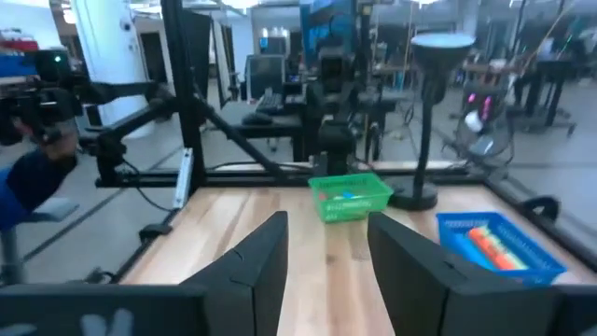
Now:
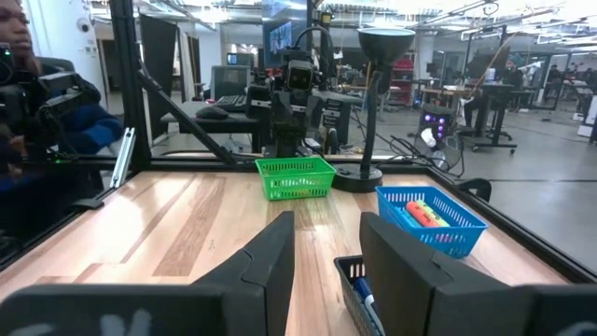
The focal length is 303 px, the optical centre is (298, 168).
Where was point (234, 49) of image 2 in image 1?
[265, 33]
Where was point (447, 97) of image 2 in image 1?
[494, 74]
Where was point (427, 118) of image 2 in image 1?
[471, 98]
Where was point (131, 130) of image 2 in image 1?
[189, 150]
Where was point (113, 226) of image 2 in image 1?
[185, 254]
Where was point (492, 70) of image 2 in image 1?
[550, 40]
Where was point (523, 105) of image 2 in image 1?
[585, 75]
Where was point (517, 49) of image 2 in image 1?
[578, 13]
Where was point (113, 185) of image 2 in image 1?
[177, 206]
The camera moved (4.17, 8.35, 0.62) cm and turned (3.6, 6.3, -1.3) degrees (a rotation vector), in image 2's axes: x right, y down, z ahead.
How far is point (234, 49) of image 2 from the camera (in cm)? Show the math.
Same point in image 1: (265, 33)
Lens distortion: small
With the camera's turn undone = (265, 33) rotated by (-3.6, -6.3, 1.3) degrees = (235, 52)
Disparity in y = 52 - 49 = 3 px, too small to triangulate
Depth by eye: about 427.5 cm
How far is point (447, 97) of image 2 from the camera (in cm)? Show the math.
Same point in image 1: (494, 74)
Lens distortion: small
With the camera's turn undone = (494, 74) rotated by (-3.6, -6.3, 1.3) degrees = (449, 103)
Disparity in y = 103 - 97 = 6 px, too small to triangulate
Depth by eye: about 416.4 cm
